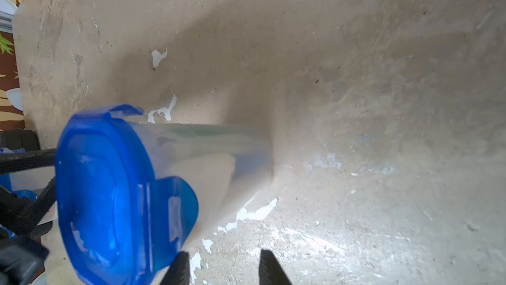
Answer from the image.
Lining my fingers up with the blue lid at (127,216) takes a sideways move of 1.5 in to the left.
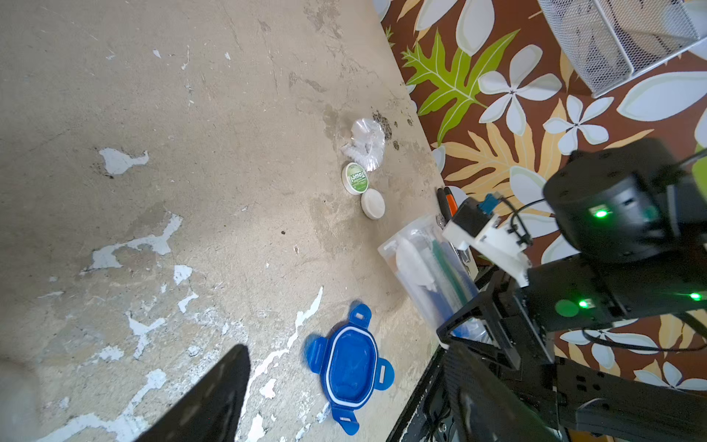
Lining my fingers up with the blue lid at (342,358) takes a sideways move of 0.4 in to the left.
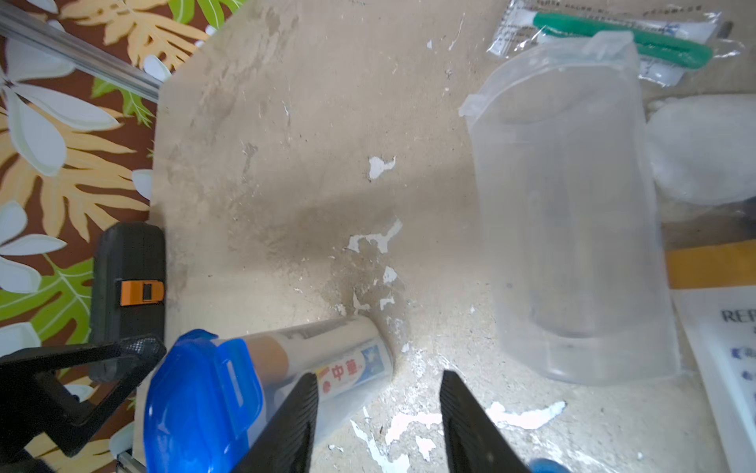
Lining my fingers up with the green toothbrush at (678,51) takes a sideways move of 6.5 in to the right.
